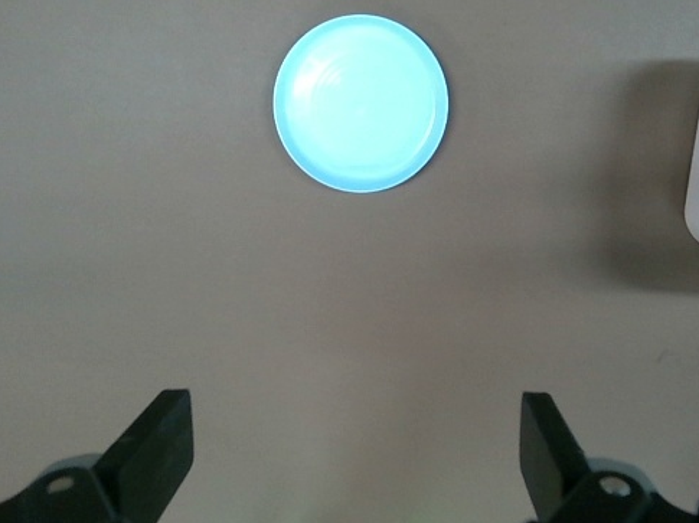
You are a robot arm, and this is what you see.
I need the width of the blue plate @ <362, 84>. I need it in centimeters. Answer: about 18.4 centimeters
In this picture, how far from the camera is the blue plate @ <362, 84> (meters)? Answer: about 0.598 meters
